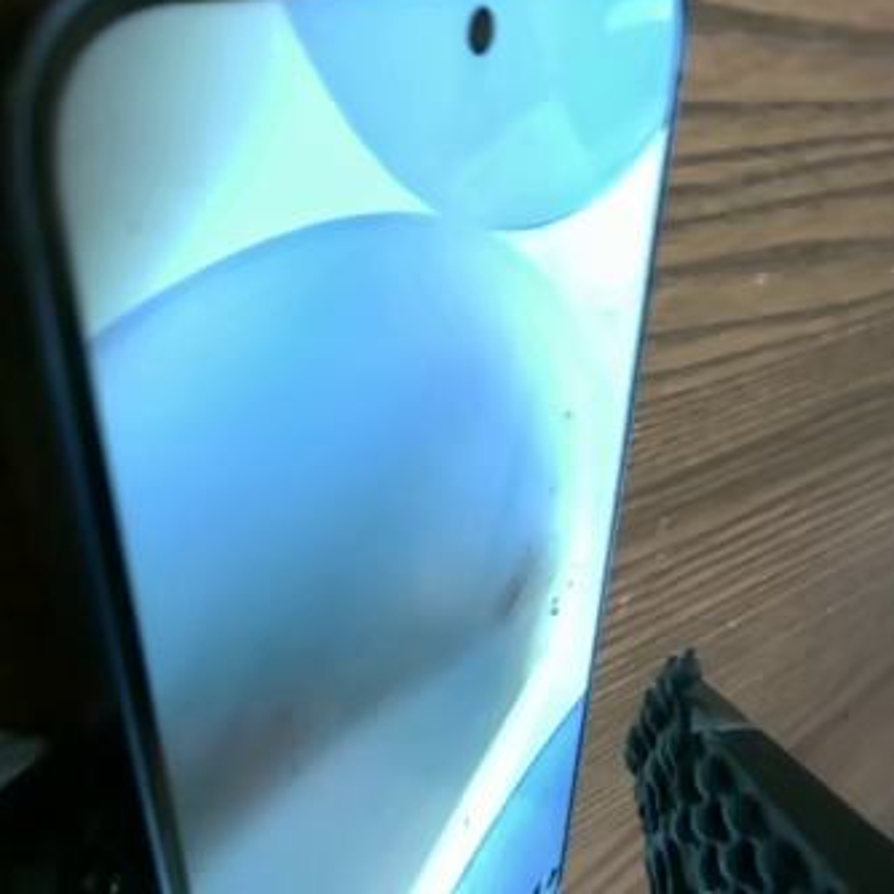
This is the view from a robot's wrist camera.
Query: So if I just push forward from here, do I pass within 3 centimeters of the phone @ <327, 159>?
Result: no
